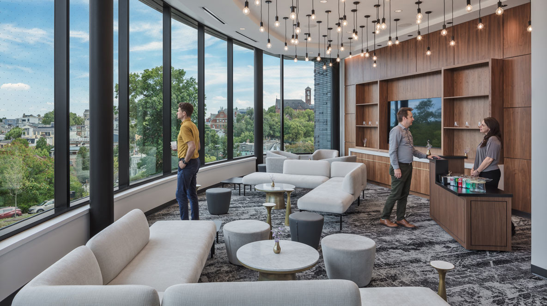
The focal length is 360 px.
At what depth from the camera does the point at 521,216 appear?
5855 mm

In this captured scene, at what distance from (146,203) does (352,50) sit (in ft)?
23.0

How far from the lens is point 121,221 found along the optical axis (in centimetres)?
304

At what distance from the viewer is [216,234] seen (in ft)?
14.8

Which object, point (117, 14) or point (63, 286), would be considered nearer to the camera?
point (63, 286)

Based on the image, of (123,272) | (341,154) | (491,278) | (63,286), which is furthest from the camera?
(341,154)

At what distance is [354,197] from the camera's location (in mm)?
5816

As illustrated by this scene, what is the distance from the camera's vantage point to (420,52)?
26.4 ft

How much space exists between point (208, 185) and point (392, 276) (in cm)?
537

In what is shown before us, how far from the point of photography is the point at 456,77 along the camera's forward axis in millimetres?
7320

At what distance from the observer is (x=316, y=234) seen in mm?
4250

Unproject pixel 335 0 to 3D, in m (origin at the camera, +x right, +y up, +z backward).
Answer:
(1.13, 2.76, -6.51)

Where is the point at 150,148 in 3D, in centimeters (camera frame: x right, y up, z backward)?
(-214, 8, -623)

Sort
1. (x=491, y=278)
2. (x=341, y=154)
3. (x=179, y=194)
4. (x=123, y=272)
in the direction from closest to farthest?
1. (x=123, y=272)
2. (x=491, y=278)
3. (x=179, y=194)
4. (x=341, y=154)

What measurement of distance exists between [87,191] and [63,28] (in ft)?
6.34

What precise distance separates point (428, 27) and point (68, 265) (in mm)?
7507

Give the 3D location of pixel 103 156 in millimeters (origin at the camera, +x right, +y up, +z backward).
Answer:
(-1981, -38, -4184)

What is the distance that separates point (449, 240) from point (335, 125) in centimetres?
682

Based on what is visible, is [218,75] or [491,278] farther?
[218,75]

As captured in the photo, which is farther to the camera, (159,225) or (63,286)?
(159,225)

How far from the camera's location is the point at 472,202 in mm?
4188

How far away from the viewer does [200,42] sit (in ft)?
25.7

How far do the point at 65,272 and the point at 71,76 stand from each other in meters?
2.94
